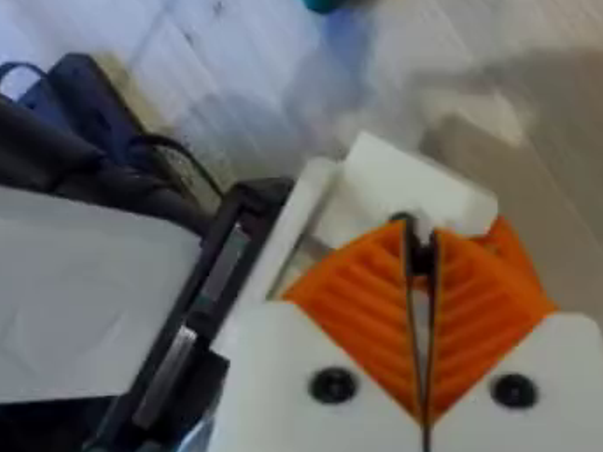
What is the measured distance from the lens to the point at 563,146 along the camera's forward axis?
1.126ft

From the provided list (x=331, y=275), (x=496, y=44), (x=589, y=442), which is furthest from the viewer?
(x=496, y=44)

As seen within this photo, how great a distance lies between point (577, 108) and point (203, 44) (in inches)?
8.92

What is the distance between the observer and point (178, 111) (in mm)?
421

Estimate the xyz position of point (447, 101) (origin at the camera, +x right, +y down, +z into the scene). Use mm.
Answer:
(84, -72, 361)

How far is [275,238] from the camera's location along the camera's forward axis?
0.209 m

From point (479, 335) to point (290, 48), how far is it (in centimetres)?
28.8

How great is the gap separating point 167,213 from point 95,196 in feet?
0.080

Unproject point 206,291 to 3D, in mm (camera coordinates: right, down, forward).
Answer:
(-29, 20, 210)

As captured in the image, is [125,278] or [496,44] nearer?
[125,278]

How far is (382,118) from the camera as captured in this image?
377mm

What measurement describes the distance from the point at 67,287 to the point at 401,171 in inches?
3.96

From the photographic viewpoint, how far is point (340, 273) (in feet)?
0.518

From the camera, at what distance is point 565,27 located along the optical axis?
33.1 cm

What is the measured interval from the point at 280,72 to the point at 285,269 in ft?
0.683

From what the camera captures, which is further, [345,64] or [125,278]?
[345,64]

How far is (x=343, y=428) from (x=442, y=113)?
0.280m

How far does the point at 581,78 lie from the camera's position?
13.10 inches

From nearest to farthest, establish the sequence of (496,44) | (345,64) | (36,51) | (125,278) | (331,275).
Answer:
(331,275)
(125,278)
(496,44)
(345,64)
(36,51)

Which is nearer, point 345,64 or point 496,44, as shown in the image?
point 496,44

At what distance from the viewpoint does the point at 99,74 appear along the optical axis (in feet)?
1.410

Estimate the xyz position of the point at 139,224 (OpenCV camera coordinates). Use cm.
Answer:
(-4.6, -0.1, 19.7)

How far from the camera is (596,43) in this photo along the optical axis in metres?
0.327
